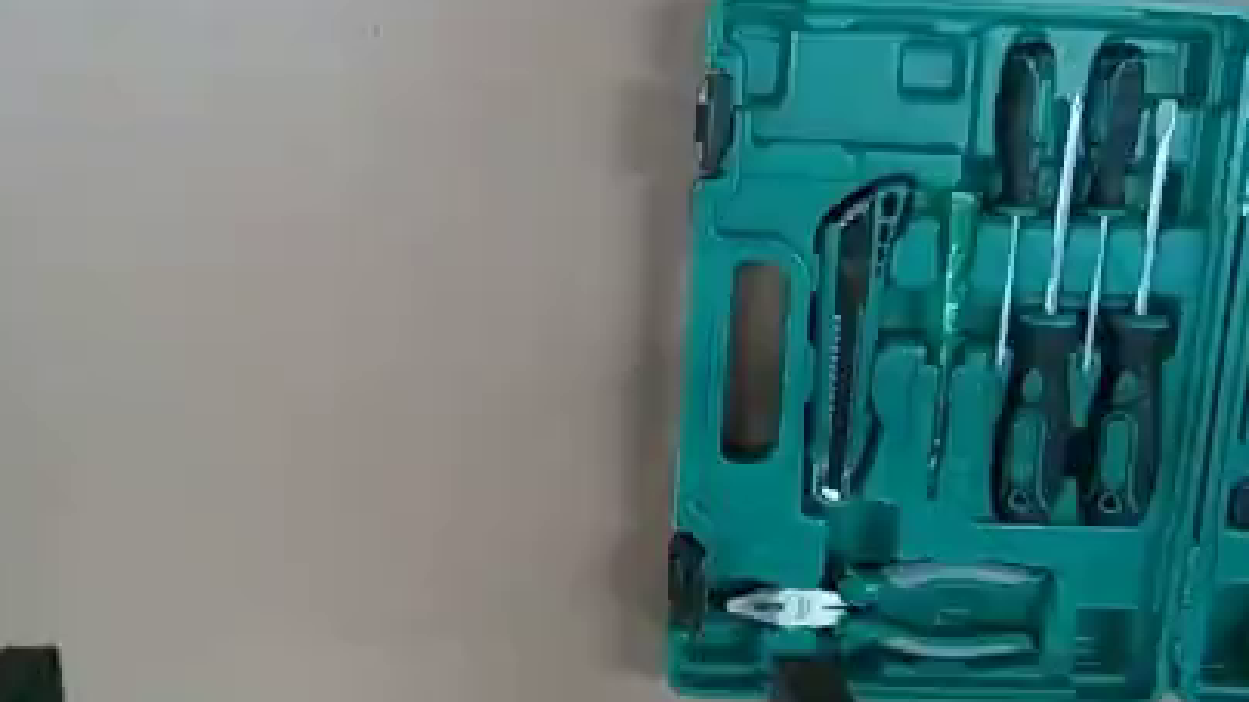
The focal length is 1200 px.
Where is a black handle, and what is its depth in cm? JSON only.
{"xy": [1034, 428], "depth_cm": 58.9}
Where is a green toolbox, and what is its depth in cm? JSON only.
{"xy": [1083, 289], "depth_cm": 57.7}
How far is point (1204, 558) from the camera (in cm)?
59.6
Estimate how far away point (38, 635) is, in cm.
64.3
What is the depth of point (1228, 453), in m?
0.59
